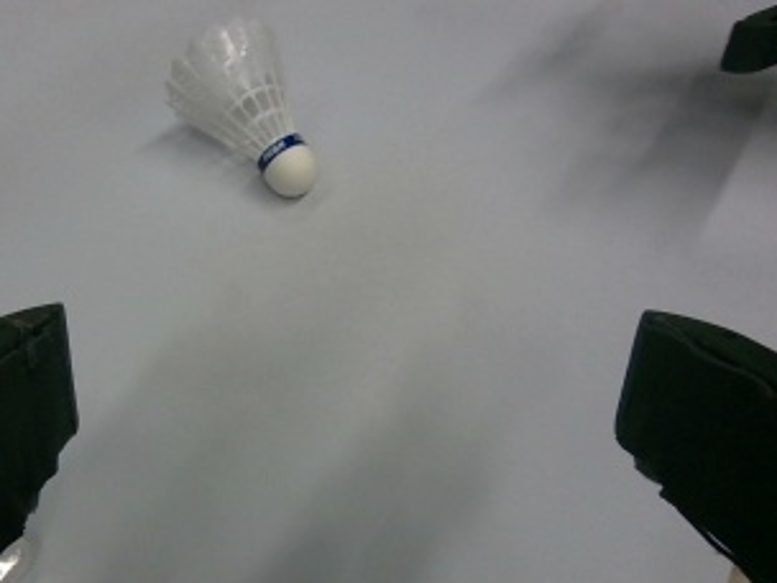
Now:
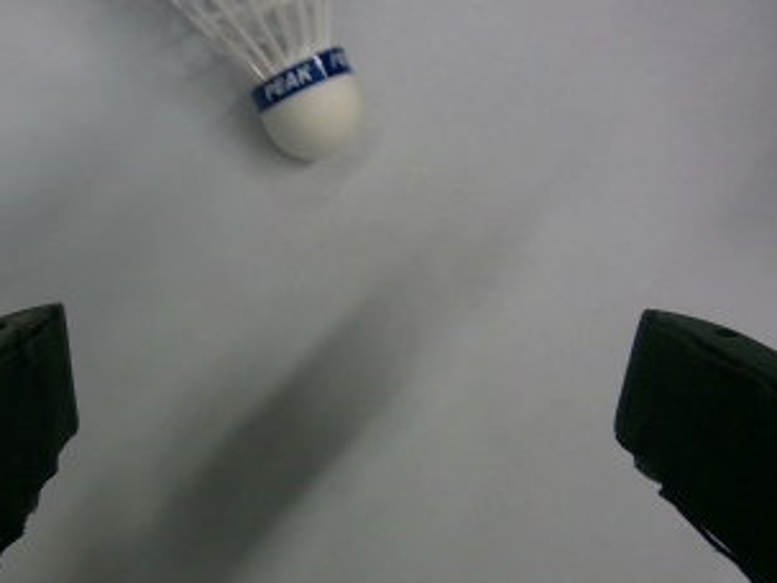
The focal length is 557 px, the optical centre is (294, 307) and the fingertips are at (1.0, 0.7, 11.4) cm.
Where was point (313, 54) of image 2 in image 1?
[284, 136]
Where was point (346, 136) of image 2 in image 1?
[313, 180]
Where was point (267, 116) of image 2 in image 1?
[265, 170]
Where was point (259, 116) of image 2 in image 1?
[262, 174]
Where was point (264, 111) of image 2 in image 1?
[264, 168]
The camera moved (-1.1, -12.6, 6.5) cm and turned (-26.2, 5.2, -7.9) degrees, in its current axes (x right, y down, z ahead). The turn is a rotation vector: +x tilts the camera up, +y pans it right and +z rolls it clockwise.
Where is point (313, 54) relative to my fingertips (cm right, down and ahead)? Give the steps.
Same point in image 1: (284, 136)
Lens distortion: small
With the camera's turn undone = (284, 136) rotated by (26.2, -5.2, 7.9) degrees = (274, -222)
Disparity in y = -222 − 54 = -276 px
Pixels from centre = -222 − 307 = -529 px
Depth = (focal length × move down − pixels from centre × move ahead) / disparity = (557 × (-12.6) − (-529) × 6.5) / (-276) = (-7018.2 − (-3438.5)) / (-276) = -3579.7 / (-276) = 13.0 cm
Right of the camera = (x − centre x) × depth / focal length = (313 − 294) × 13.0 / 557 = 0.4 cm
Down from the camera = (y − centre y) × depth / focal length = (54 − 307) × 13.0 / 557 = -5.9 cm
Offset = (right, down, depth) − fingertips = (0.4, -5.9, 13.0) − (1.0, 0.7, 11.4) = (-0.6, -6.6, 1.6) cm
If I closed now, would that point be between the fingertips? no
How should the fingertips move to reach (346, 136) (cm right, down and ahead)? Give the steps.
Same point in image 1: (313, 180)
Lens distortion: small
With the camera's turn undone = (313, 180) rotated by (26.2, -5.2, 7.9) degrees = (303, -142)
Disparity in y = -142 − 136 = -278 px
Pixels from centre = -142 − 307 = -449 px
Depth = (focal length × move down − pixels from centre × move ahead) / disparity = (557 × (-12.6) − (-449) × 6.5) / (-278) = (-7018.2 − (-2918.5)) / (-278) = -4099.7 / (-278) = 14.7 cm
Right of the camera = (x − centre x) × depth / focal length = (346 − 294) × 14.7 / 557 = 1.4 cm
Down from the camera = (y − centre y) × depth / focal length = (136 − 307) × 14.7 / 557 = -4.5 cm
Offset = (right, down, depth) − fingertips = (1.4, -4.5, 14.7) − (1.0, 0.7, 11.4) = (0.4, -5.2, 3.3) cm
If I closed now, would that point be between the fingertips? no
